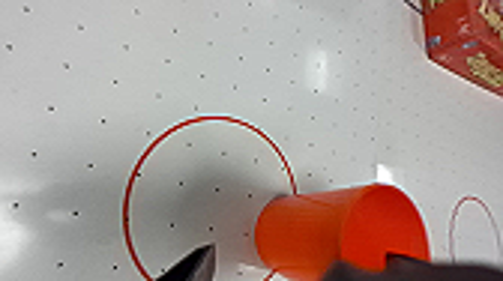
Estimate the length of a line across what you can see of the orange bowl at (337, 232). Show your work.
Actual span ~ 9.9 cm
Edges: (256, 244), (422, 220)
Span in pixels = sqrt((422 - 256)**2 + (244 - 220)**2) = 168 px
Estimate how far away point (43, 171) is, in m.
0.14
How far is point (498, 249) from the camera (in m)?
0.36
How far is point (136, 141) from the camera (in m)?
0.16
